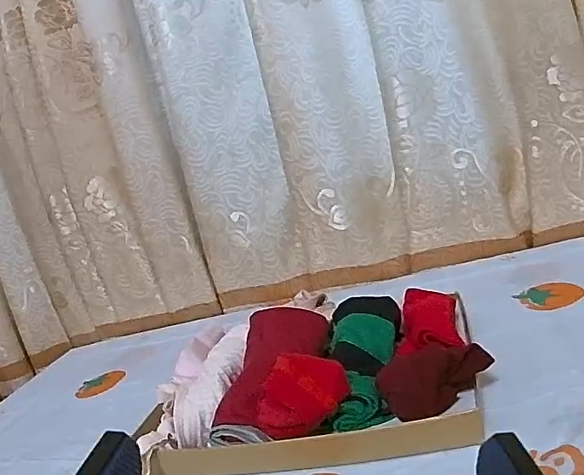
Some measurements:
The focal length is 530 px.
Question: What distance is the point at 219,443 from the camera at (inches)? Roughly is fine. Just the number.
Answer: 16

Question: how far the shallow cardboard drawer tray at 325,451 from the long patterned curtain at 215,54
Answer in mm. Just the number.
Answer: 601

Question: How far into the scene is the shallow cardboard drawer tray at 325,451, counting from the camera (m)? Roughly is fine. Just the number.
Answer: 0.36

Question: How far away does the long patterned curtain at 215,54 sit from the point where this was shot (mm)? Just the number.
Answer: 753

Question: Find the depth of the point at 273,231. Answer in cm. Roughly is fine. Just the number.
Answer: 82

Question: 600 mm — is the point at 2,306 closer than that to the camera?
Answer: no

